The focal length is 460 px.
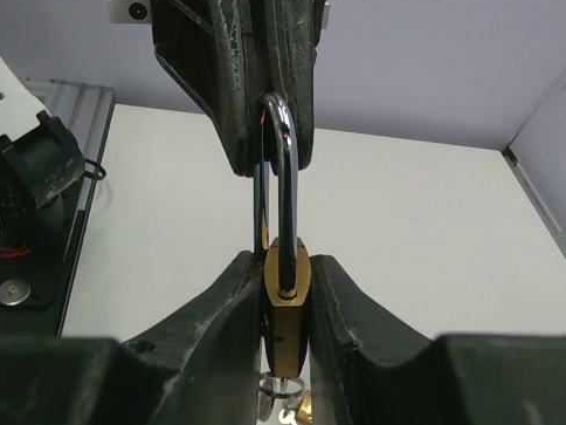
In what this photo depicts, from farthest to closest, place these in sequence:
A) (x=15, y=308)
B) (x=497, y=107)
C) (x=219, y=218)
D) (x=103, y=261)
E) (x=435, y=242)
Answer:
1. (x=497, y=107)
2. (x=435, y=242)
3. (x=219, y=218)
4. (x=103, y=261)
5. (x=15, y=308)

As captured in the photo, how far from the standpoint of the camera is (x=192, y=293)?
20.61 inches

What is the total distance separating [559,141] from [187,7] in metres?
0.82

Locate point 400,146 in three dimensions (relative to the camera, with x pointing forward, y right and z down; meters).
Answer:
(0.803, 0.208, -0.116)

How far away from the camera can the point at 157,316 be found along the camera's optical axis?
1.626ft

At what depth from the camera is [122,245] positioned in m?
0.55

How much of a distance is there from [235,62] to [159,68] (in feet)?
2.18

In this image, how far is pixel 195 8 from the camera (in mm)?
141

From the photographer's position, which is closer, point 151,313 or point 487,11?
point 151,313

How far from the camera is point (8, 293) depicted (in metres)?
0.47

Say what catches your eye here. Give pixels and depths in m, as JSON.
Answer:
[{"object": "silver shackle", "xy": [288, 162], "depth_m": 0.106}]

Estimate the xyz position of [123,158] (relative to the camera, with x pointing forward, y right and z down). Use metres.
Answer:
(0.636, -0.220, -0.075)

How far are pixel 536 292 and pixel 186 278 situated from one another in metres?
0.48

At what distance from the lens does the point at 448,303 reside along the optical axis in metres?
0.59

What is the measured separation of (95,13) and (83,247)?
13.52 inches

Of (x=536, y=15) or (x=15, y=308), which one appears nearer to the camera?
(x=15, y=308)

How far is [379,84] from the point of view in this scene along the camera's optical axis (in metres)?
0.77

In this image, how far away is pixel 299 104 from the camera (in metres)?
0.11
